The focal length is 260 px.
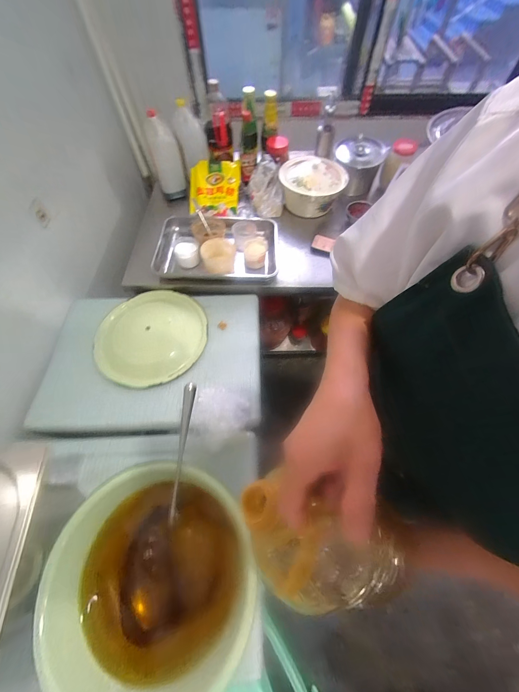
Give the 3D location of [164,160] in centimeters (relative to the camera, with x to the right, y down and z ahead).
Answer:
(-31.6, -61.6, 87.6)

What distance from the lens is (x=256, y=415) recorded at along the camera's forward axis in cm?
62.4

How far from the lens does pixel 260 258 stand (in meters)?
0.80

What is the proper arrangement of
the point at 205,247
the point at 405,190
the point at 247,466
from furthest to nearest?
the point at 205,247, the point at 247,466, the point at 405,190

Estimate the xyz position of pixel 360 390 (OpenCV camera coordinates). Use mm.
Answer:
(87, 38, 229)

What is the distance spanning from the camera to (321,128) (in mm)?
905

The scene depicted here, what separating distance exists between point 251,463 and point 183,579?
23.1 centimetres

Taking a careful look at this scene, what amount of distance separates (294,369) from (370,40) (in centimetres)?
142.3

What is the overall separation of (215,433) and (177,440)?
4.12 inches

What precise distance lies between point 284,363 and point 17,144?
1383 millimetres

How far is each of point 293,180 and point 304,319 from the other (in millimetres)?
602

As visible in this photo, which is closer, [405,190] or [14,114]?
[405,190]

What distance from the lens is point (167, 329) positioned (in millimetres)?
731

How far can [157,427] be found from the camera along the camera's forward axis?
65.0cm

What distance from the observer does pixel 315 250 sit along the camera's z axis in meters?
0.88

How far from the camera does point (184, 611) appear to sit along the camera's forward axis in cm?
44.7

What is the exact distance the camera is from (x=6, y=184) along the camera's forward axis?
843 millimetres

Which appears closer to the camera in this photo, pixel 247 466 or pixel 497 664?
pixel 247 466

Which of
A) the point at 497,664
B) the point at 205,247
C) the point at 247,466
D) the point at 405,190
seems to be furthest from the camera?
the point at 497,664

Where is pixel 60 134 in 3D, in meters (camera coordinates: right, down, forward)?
(-0.714, -0.759, 0.947)

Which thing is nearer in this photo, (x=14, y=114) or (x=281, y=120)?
(x=14, y=114)

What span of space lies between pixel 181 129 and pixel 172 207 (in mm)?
240

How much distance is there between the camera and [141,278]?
0.80 m
